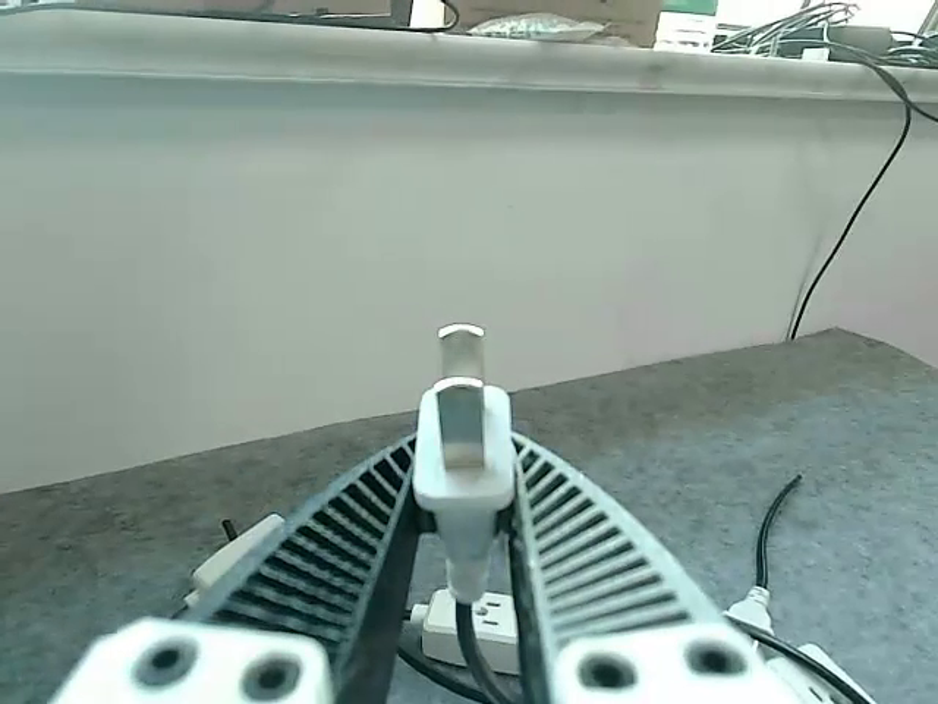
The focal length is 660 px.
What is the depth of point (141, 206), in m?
0.41
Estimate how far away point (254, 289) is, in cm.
45.6
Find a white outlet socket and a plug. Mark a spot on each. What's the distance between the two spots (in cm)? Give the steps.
White outlet socket: at (493, 612), depth ≈ 30.8 cm
Plug: at (463, 458), depth ≈ 11.1 cm
Difference in the image plane ≈ 10.4 cm
Depth difference = 30.8 − 11.1 = 19.7 cm
Total distance = √(difference in the image plane² + depth difference²) = √(10.4² + 19.7²) = 22.3 cm
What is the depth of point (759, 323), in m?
0.70
